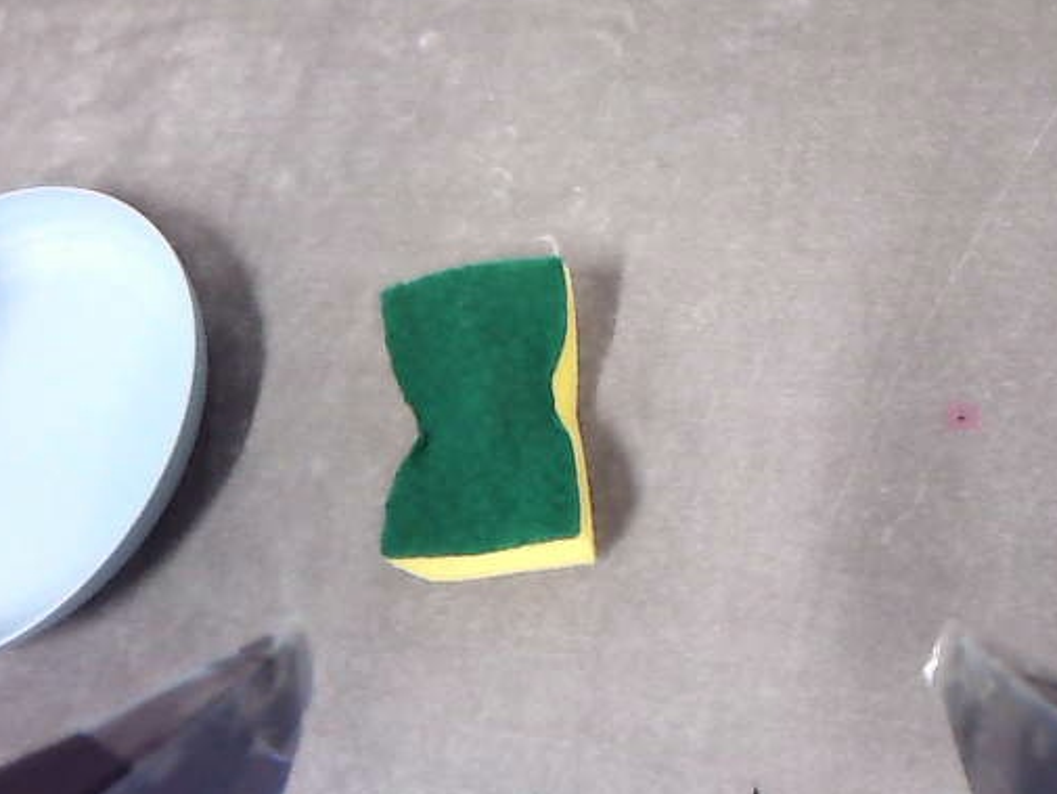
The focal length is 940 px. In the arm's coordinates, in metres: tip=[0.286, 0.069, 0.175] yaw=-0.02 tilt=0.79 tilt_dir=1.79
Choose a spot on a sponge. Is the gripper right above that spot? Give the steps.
Sponge: at (490, 495)
Going straight down, the gripper lands at: (751, 760)
Offset right in the picture ≈ -0.074 m
Offset up in the picture ≈ 0.077 m
Picture right, in the arm's axes = (cos(yaw), sin(yaw)) = (cos(-0.02), sin(-0.02)) = (1.000, -0.020)
Picture up, in the arm's axes = (-sin(yaw), cos(yaw)) = (0.020, 1.000)
Move = offset right × picture right + offset up × picture up = -0.074 × (1.000, -0.020) + 0.077 × (0.020, 1.000) = (-0.072, 0.078) m
Goal = tip + move = (0.286, 0.069) + (-0.072, 0.078) = (0.214, 0.147) m
Length of the move = √((-0.072)² + 0.078²) = 0.106 m
Lined up (within 0.02 m)? 0.106 ≥ 0.02, so no
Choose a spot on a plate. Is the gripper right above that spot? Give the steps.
Plate: at (76, 334)
Going straight down, the gripper lands at: (751, 760)
Offset right in the picture ≈ -0.269 m
Offset up in the picture ≈ 0.171 m
Picture right, in the arm's axes = (cos(yaw), sin(yaw)) = (cos(-0.02), sin(-0.02)) = (1.000, -0.020)
Picture up, in the arm's axes = (-sin(yaw), cos(yaw)) = (0.020, 1.000)
Move = offset right × picture right + offset up × picture up = -0.269 × (1.000, -0.020) + 0.171 × (0.020, 1.000) = (-0.266, 0.176) m
Goal = tip + move = (0.286, 0.069) + (-0.266, 0.176) = (0.020, 0.245) m
Length of the move = √((-0.266)² + 0.176²) = 0.319 m
Lined up (within 0.02 m)? 0.319 ≥ 0.02, so no
